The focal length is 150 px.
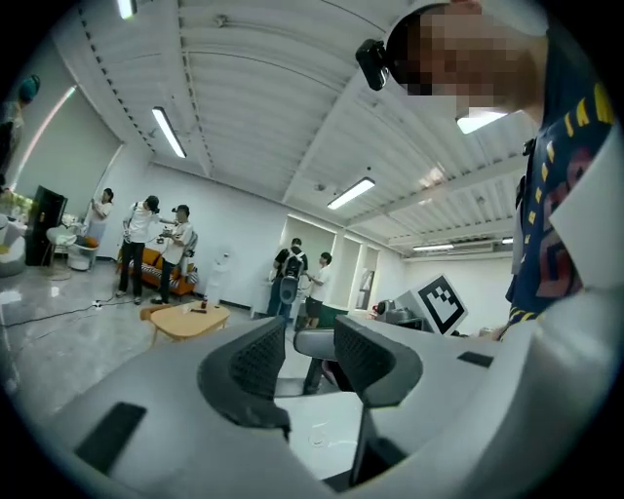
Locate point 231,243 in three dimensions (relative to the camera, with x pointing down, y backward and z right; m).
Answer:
(-0.063, -3.228, -1.809)

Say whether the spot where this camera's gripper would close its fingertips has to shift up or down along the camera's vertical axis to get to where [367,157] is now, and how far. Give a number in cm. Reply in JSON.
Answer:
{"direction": "up", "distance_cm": 131.9}

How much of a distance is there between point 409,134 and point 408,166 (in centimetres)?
55.7

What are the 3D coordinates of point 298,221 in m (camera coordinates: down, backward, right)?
(-0.669, -4.023, -0.274)

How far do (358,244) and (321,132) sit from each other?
383.7 cm

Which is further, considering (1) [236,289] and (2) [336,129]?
(1) [236,289]

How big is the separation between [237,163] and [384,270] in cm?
556.6

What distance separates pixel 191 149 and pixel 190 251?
7.123 feet

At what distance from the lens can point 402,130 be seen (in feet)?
4.081

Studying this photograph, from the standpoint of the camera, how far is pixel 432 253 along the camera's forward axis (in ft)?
13.719

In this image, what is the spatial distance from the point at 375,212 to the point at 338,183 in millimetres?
1181

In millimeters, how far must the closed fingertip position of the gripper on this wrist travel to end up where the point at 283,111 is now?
2161

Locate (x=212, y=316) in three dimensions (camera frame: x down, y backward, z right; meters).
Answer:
(0.792, -1.386, -1.082)

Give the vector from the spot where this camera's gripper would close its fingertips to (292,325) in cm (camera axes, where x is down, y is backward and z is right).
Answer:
(174.2, -297.5, -36.4)

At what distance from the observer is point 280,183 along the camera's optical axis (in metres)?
3.133

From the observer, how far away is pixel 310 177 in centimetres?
268.0

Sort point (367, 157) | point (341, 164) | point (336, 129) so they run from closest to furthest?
point (336, 129) < point (367, 157) < point (341, 164)

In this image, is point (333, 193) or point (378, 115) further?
point (333, 193)

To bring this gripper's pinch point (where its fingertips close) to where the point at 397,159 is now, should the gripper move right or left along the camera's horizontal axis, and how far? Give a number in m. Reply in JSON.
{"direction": "right", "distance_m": 1.211}

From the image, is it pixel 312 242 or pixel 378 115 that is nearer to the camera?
pixel 378 115

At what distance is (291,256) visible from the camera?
257.7cm

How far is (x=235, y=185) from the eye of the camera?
10.399ft

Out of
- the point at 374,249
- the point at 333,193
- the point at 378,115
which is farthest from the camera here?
the point at 374,249

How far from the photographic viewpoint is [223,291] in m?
3.032

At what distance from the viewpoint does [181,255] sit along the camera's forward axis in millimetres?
2019

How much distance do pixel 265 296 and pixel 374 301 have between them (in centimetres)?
378.5

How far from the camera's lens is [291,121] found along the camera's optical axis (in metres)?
1.547
